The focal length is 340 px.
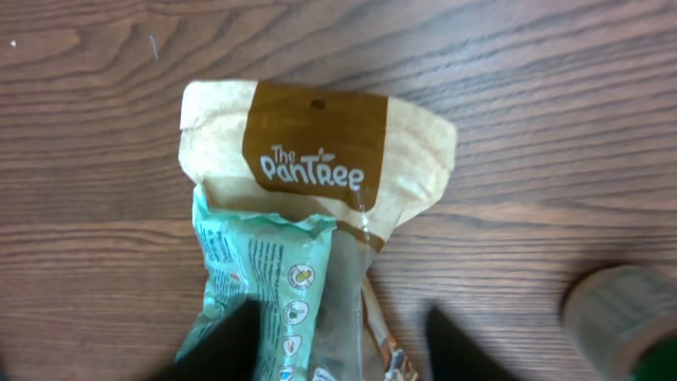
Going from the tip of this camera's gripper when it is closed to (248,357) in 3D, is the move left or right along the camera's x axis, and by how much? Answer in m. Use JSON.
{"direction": "left", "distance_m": 0.020}

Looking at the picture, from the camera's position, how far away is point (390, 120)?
175mm

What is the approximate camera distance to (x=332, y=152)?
0.17 metres

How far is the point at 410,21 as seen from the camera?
0.607ft

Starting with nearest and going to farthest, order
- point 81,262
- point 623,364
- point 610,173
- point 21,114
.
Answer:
point 623,364
point 610,173
point 21,114
point 81,262

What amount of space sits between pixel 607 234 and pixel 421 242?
10.8 cm

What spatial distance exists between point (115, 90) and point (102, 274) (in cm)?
13.1

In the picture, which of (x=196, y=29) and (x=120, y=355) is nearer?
(x=196, y=29)

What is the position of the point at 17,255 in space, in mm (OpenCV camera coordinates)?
(-235, 47, 249)

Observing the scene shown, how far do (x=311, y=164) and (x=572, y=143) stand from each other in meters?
0.15

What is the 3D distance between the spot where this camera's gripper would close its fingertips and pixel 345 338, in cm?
10.1

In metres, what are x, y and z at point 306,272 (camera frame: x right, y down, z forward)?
(-0.016, 0.040, 0.169)

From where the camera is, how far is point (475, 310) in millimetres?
221

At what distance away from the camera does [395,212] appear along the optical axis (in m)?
0.17

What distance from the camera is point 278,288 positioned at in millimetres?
170

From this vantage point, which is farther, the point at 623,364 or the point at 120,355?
the point at 120,355

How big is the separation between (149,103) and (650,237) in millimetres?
310

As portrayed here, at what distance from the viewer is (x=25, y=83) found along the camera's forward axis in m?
0.22

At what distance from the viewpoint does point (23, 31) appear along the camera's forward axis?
209mm

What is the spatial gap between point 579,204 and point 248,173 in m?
0.19

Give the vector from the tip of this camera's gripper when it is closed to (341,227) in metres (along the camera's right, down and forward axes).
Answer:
(0.002, -0.016, 0.080)

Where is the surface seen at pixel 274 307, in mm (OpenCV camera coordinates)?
(-33, 59, 173)

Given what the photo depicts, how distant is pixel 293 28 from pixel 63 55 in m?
0.15

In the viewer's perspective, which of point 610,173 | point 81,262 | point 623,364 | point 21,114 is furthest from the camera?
point 81,262

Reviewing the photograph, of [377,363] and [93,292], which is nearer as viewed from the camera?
[377,363]

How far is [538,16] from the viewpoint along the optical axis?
0.583ft

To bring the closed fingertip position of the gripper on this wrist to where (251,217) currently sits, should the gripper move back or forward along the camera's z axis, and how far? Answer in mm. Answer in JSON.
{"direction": "forward", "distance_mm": 78}
